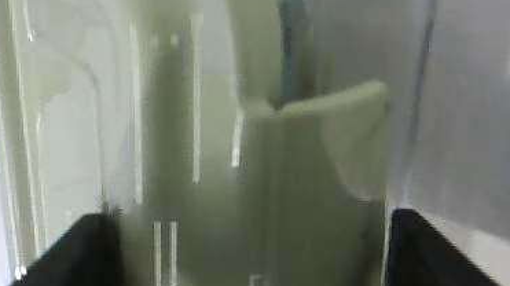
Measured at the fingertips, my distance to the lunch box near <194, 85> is 4.2cm.
